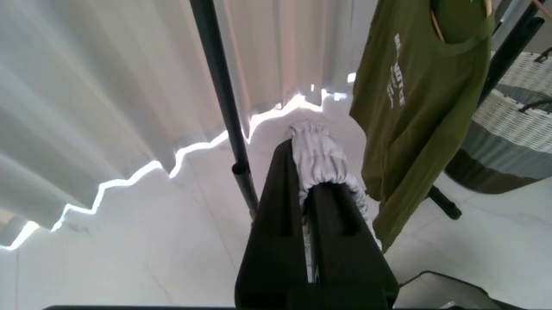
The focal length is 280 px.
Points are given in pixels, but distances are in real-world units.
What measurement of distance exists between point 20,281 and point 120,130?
0.735 meters

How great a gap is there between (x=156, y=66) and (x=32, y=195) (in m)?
0.726

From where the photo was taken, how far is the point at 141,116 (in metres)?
1.150

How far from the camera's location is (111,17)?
2.786 ft

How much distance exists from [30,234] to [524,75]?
2.134m

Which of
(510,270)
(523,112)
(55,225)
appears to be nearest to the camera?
(523,112)

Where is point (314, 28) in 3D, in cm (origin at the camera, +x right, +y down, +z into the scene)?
(17.3, -54.6, 119.4)

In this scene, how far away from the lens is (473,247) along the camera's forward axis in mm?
1064

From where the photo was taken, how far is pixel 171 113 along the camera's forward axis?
1232 mm

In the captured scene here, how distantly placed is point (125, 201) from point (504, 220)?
1622mm

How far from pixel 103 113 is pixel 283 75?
31.08 inches

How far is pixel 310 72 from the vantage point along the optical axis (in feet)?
4.466

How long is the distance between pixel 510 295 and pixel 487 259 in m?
0.122

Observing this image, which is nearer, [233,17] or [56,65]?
[56,65]

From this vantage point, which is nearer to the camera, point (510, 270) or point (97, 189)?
point (510, 270)

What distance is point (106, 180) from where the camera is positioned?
1.324 m

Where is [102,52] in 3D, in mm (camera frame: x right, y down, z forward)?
(-555, -339, 903)

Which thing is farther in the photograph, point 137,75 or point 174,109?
point 174,109

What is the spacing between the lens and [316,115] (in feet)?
4.848

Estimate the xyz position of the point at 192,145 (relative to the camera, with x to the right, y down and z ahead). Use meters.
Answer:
(-0.411, -0.054, 1.429)

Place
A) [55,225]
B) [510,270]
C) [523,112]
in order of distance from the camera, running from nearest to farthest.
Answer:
[523,112] < [510,270] < [55,225]

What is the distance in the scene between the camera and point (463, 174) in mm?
1155

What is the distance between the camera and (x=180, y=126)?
4.301ft
